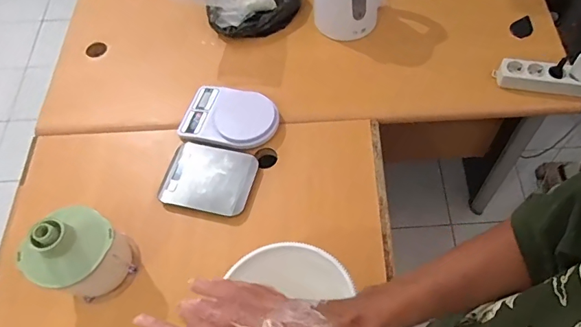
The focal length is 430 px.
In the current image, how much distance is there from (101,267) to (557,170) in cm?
153.4

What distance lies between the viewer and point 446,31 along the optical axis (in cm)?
102.8

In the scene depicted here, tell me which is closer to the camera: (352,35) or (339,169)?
(339,169)

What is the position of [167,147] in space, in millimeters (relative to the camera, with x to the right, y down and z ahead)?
(-255, -32, 949)

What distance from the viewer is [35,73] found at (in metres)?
2.07

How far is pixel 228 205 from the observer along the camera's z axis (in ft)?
2.73

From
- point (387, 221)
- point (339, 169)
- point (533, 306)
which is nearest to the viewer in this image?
point (533, 306)

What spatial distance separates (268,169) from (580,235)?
2.121 feet

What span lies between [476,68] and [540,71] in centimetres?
13.8

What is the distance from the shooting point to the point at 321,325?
34.7 cm

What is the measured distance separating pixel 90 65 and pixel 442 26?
83.3 centimetres

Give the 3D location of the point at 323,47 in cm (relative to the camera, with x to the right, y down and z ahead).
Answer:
(8.1, -27.0, 102.5)

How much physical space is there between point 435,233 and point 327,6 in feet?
3.07

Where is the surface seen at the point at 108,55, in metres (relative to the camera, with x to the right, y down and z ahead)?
(-0.420, -0.250, 1.089)

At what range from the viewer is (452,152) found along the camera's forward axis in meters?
1.52

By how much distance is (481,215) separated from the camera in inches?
60.05

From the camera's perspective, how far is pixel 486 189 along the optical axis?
1489mm

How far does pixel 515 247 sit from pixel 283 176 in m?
0.56

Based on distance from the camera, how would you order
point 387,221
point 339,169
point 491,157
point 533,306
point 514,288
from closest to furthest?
point 533,306 < point 514,288 < point 387,221 < point 339,169 < point 491,157

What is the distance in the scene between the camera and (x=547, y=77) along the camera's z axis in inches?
34.59

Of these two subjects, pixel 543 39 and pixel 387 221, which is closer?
pixel 387 221

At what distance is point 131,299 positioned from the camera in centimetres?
78.6

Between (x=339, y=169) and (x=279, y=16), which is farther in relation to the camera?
(x=279, y=16)
